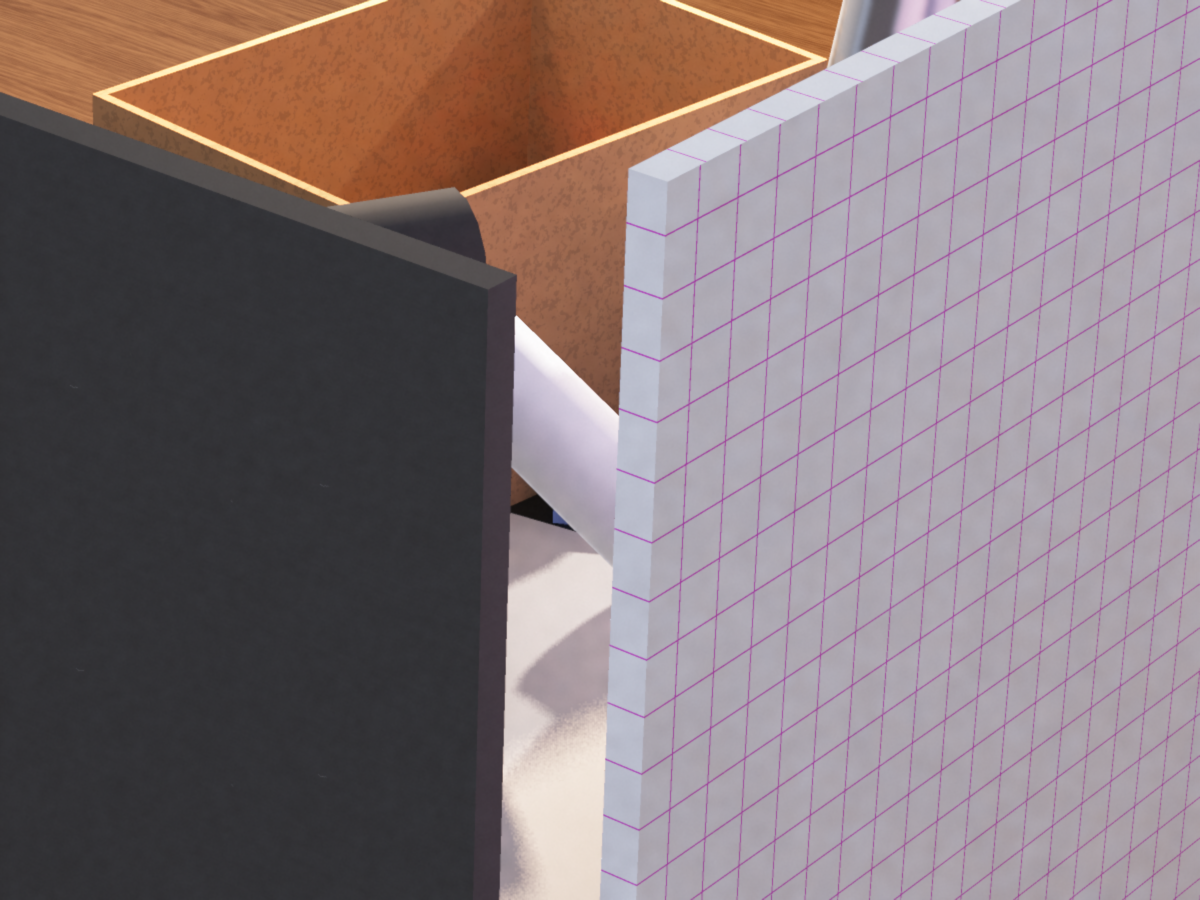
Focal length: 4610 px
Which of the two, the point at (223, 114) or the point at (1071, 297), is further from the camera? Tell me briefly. Probably the point at (223, 114).
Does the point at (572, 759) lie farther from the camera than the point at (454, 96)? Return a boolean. False
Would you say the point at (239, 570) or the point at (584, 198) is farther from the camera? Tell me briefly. The point at (584, 198).
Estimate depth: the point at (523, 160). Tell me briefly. 3.11 m or so.
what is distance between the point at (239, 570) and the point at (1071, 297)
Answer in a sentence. It's about 0.42 m.
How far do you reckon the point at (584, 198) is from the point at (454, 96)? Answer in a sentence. They're about 0.29 m apart.
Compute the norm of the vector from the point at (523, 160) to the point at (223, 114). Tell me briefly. Somewhere around 0.29 m.
